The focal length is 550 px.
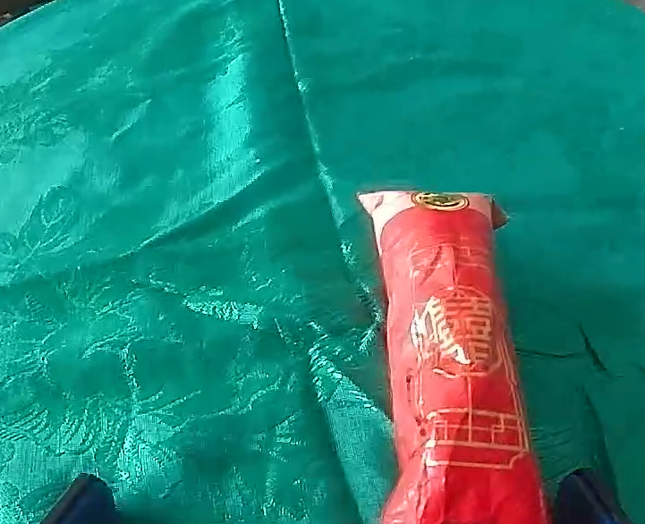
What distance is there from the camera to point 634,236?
0.17 meters

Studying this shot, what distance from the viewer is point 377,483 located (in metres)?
0.11

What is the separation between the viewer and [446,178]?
18.1 cm

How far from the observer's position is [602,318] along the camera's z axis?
0.14 m

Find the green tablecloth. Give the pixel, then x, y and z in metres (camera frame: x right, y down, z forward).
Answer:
(68, 233), at (-0.082, -0.011, 0.165)

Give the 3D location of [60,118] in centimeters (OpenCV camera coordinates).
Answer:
(-11.4, -6.5, 21.6)

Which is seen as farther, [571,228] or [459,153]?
[459,153]

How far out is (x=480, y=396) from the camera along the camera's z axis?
9.3 centimetres

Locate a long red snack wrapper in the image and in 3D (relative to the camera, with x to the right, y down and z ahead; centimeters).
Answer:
[458,449], at (2.3, 3.1, 8.6)

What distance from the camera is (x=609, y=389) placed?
125mm

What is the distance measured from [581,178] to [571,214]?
2.4 centimetres

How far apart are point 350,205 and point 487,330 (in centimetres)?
7.6

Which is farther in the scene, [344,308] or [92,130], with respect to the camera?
[92,130]

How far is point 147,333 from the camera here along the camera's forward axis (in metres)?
0.14

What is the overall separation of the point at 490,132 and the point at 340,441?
0.14 metres

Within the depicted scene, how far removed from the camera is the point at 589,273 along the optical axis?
0.15 m

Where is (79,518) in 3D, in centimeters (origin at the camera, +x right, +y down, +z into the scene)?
(-4.7, 4.8, 8.9)

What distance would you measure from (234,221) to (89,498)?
0.305 ft

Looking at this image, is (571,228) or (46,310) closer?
(46,310)
